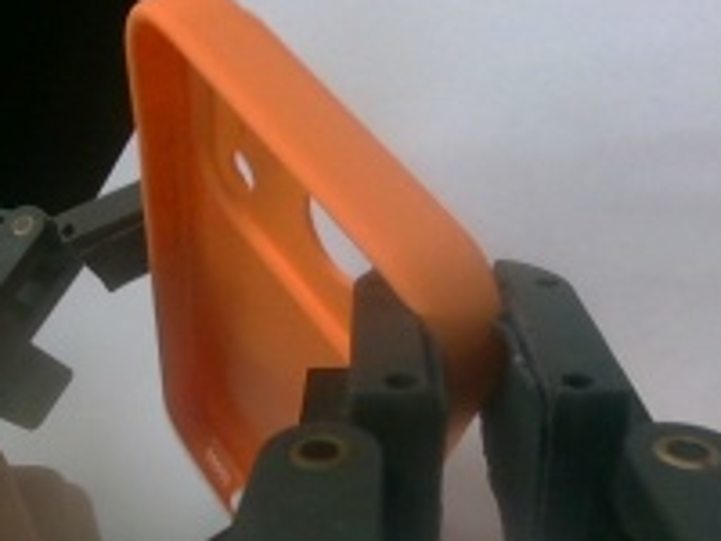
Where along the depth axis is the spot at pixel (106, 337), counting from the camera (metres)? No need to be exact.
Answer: 0.44 m.
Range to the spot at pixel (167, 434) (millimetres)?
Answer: 364 mm.
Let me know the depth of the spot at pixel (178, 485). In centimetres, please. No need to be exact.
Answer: 35 cm.
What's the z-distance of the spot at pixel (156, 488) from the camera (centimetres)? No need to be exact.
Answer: 36 cm.
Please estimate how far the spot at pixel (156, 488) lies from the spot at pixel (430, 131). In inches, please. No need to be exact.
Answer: 8 in.
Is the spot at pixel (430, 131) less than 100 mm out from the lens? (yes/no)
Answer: No.
